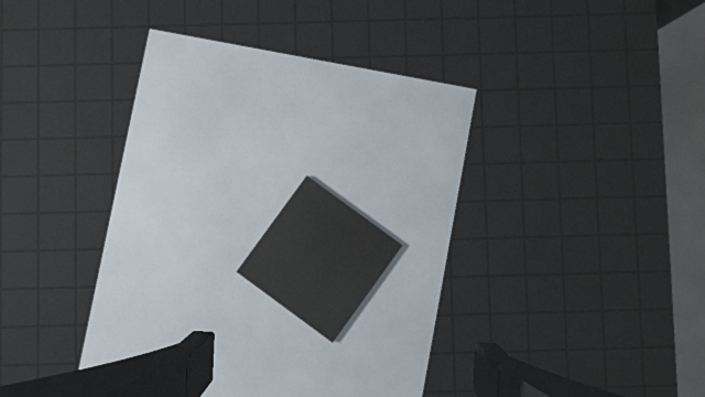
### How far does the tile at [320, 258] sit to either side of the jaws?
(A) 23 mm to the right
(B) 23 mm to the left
(B) 23 mm to the left

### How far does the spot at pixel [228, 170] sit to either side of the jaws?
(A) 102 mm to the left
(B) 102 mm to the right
(A) 102 mm to the left

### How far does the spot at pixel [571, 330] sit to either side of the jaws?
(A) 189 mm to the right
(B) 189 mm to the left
(A) 189 mm to the right

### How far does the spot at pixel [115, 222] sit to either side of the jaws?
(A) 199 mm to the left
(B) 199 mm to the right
(A) 199 mm to the left

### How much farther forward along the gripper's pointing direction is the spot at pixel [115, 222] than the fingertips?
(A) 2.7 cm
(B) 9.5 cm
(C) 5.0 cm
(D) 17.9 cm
(D) 17.9 cm

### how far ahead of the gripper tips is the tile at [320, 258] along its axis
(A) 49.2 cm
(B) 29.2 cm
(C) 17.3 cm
(C) 17.3 cm

